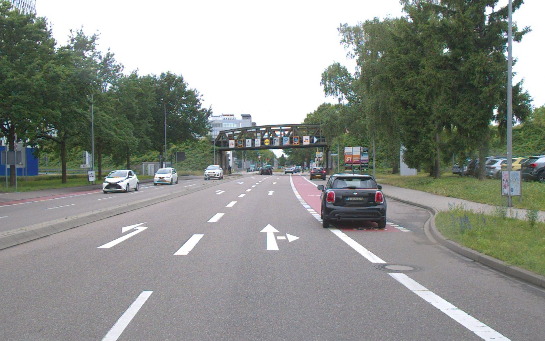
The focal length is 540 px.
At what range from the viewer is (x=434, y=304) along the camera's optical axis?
20.0 feet

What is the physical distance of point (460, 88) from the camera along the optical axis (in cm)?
2921

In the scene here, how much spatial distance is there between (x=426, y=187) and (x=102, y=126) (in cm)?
3214

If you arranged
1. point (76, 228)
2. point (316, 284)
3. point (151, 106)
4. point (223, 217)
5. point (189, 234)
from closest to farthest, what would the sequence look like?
point (316, 284), point (189, 234), point (76, 228), point (223, 217), point (151, 106)

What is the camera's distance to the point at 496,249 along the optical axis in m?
9.39

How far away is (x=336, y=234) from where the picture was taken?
12797mm

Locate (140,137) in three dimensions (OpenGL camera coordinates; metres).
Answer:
(-17.23, 4.16, -70.18)

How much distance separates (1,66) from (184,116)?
39.8 metres

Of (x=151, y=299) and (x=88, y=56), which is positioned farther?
(x=88, y=56)

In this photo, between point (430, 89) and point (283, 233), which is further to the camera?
point (430, 89)

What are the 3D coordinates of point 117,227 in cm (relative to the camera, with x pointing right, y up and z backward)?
(-400, -140, -1389)

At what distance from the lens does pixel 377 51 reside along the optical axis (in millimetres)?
41230

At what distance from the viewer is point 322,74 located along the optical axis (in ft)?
213

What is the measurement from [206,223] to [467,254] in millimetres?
7406

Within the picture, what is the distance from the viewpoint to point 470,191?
995 inches

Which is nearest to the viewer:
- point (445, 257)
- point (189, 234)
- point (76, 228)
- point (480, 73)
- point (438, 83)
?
point (445, 257)

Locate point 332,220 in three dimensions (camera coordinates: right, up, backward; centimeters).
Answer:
(154, -121, -1372)

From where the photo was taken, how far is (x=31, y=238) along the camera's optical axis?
1125 cm

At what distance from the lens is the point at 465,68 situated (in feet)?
90.8

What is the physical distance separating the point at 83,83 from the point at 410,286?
136 ft

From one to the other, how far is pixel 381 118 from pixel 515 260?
115 ft

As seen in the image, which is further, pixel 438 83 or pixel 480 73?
pixel 438 83

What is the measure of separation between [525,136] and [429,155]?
4262 cm
